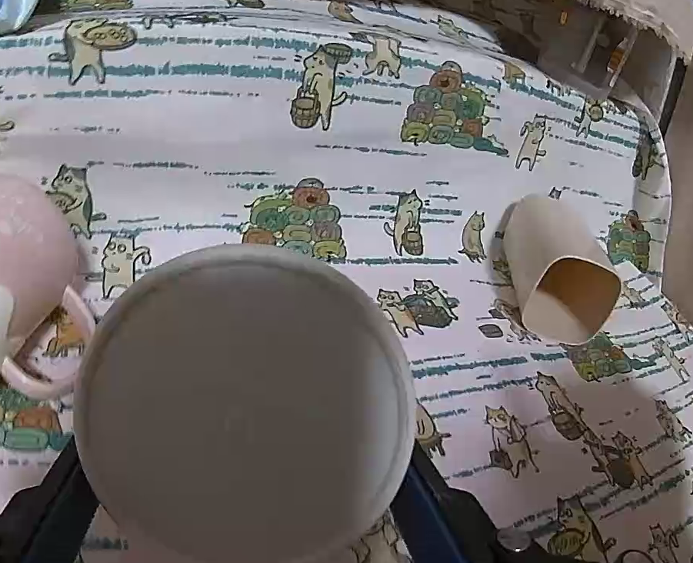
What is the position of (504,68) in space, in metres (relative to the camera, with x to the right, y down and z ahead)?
(0.125, -0.158, 0.317)

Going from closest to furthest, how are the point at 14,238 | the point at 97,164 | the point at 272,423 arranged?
the point at 272,423
the point at 14,238
the point at 97,164

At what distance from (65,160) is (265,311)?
21.3 centimetres

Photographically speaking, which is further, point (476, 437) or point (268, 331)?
point (476, 437)

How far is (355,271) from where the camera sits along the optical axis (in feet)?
1.076

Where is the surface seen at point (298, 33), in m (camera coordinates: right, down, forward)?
(-0.021, -0.142, 0.245)

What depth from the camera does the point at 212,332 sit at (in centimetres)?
9.1

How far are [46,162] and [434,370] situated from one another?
256 millimetres

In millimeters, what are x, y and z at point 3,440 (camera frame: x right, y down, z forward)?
(-153, 72, 164)

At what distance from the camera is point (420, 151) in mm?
330

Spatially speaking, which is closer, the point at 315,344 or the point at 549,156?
the point at 315,344

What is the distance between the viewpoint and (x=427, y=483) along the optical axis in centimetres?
9.0

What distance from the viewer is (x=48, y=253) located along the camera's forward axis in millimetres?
190

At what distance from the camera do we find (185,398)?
8.6 cm

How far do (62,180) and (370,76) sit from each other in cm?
19.8

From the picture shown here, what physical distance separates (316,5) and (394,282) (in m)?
0.213

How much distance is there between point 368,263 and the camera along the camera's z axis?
1.119ft

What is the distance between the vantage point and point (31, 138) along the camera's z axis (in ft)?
0.696

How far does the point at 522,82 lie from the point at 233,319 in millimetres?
327

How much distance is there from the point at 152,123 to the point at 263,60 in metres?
0.072

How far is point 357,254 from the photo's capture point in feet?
1.128

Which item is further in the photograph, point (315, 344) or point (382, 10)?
point (382, 10)

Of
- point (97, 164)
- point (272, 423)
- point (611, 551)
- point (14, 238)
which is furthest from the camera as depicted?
point (97, 164)
